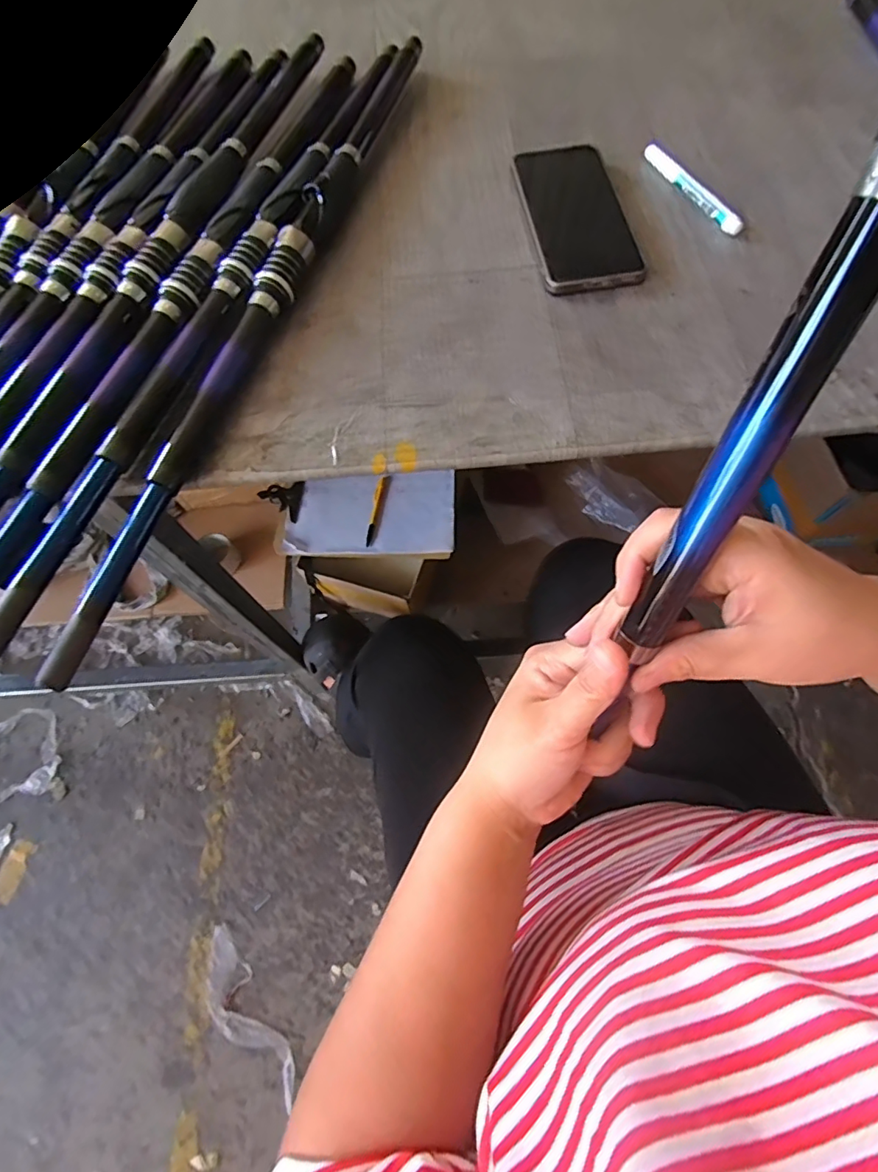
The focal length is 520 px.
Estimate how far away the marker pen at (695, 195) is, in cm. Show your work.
Edges: (645, 147), (741, 233)
Physical size across the view: about 10.5 cm
Size in pixels = sqrt((741 - 645)^2 + (233 - 147)^2) = 129 px
Depth = focal length * physical size / size in pixels = 520 * 10.5 / 129 = 42.3 cm
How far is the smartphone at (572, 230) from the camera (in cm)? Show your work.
Edges: (559, 148), (599, 290)
Physical size across the view: about 12.0 cm
Size in pixels = sqrt((599 - 559)^2 + (290 - 148)^2) = 148 px
Depth = focal length * physical size / size in pixels = 520 * 12.0 / 148 = 42.2 cm
